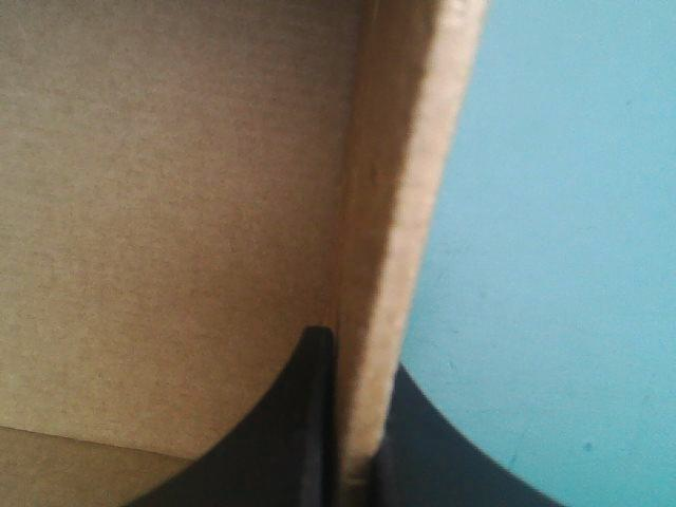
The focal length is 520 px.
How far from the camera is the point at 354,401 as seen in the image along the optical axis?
76mm

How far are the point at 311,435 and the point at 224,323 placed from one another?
0.096 meters

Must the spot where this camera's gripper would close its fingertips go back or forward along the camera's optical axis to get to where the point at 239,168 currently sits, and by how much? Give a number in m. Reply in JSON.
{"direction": "forward", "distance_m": 0.030}

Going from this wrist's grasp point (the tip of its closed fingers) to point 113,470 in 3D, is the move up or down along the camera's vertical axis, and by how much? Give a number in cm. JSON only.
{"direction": "down", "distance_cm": 4.6}

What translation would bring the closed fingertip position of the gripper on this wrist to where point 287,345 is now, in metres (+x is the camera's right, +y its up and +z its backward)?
(-0.017, -0.006, -0.047)

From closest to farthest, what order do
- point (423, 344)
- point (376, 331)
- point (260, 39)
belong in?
point (376, 331)
point (260, 39)
point (423, 344)

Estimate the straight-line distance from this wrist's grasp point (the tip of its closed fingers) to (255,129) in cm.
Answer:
7.1

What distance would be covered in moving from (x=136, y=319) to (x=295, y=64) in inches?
3.67

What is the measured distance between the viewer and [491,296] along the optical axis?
25.6cm

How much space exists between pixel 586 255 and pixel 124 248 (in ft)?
0.693

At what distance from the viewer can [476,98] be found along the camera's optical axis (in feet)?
0.856

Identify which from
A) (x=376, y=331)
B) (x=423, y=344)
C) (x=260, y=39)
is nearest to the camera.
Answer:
(x=376, y=331)

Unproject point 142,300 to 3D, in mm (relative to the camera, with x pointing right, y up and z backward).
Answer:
(-61, -22, -165)

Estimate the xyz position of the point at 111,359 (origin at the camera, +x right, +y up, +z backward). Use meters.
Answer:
(-0.073, -0.042, -0.171)

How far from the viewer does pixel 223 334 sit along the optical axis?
0.167m

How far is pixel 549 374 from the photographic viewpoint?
0.254m

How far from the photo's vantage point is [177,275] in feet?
0.533

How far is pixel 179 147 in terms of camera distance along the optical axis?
0.497ft

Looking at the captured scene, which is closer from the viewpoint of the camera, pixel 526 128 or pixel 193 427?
pixel 193 427

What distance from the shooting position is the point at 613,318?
0.257m

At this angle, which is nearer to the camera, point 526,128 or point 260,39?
point 260,39

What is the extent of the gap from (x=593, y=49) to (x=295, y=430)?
25.6 centimetres

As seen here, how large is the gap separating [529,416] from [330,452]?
0.191 metres

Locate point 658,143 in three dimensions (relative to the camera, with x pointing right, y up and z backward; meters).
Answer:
(0.158, 0.042, -0.259)

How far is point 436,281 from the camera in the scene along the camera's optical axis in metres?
0.256

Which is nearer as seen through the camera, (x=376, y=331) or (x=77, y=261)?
(x=376, y=331)

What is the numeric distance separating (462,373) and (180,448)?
0.134m
